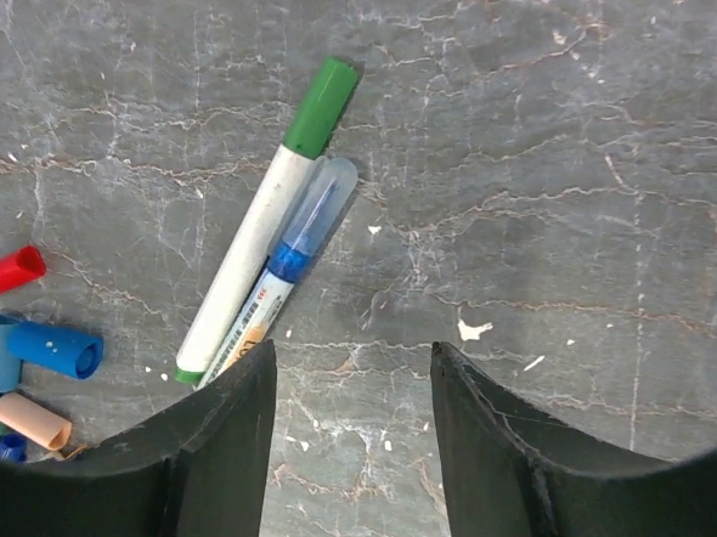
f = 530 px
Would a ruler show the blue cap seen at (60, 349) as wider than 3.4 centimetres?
No.
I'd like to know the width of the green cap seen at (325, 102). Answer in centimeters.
About 1.2 centimetres across.
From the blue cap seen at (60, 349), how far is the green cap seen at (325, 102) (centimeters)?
Close to 13.3 centimetres.
